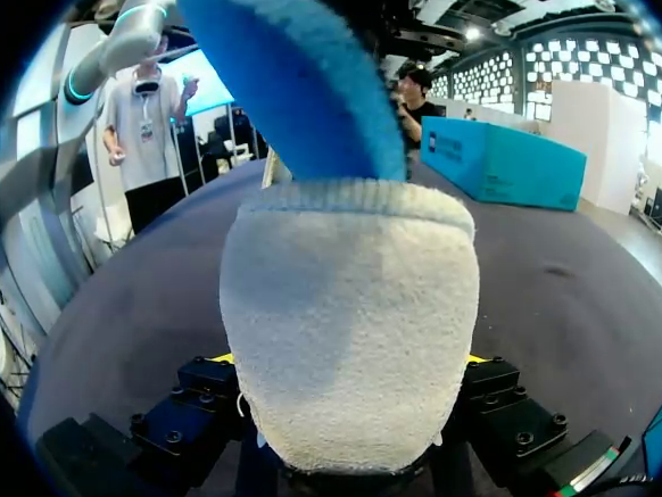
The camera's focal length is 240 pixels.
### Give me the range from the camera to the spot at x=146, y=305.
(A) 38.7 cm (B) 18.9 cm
B

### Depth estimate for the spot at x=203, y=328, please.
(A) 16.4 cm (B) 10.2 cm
A

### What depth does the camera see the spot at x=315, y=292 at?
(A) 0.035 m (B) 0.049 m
B

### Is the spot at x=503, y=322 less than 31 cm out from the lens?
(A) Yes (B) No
A

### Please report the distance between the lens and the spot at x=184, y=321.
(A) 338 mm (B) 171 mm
B

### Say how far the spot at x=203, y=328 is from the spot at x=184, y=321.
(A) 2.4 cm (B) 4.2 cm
A

